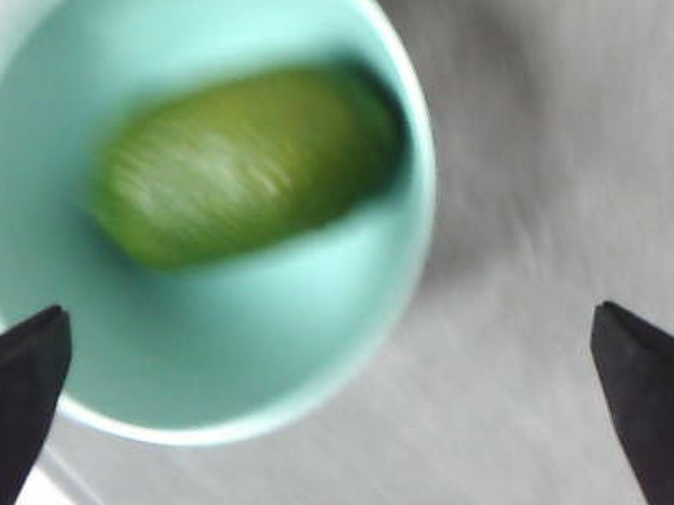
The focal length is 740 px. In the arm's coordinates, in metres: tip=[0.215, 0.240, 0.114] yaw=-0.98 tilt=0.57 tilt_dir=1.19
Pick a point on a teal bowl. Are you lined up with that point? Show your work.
Teal bowl: at (154, 0)
Where the gripper would land: (438, 286)
Offset right in the image ≈ -0.063 m
Offset up in the image ≈ 0.073 m
Image right, in the arm's axes = (cos(yaw), sin(yaw)) = (cos(-0.98), sin(-0.98)) = (0.557, -0.830)
Image up, in the arm's axes = (-sin(yaw), cos(yaw)) = (0.830, 0.557)
Move = offset right × image right + offset up × image up = -0.063 × (0.557, -0.830) + 0.073 × (0.830, 0.557) = (0.025, 0.093) m
New position = tip + move = (0.215, 0.240) + (0.025, 0.093) = (0.240, 0.333) m
Distance to move = √(0.025² + 0.093²) = 0.096 m
Lined up (within 0.02 m)? 0.096 ≥ 0.02, so no
